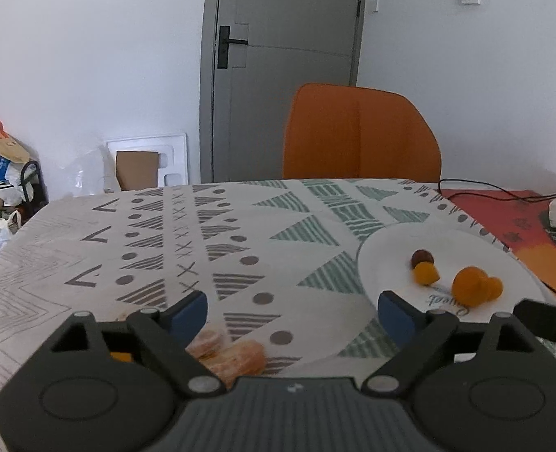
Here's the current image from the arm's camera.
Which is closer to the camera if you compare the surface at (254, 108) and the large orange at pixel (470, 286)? the large orange at pixel (470, 286)
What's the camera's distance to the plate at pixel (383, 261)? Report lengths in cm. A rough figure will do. 28 cm
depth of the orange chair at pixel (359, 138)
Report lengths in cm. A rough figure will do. 78 cm
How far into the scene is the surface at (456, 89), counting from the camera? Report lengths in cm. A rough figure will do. 91 cm
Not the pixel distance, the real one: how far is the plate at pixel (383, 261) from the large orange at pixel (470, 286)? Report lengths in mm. 91 mm
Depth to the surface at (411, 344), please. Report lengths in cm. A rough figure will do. 7 cm
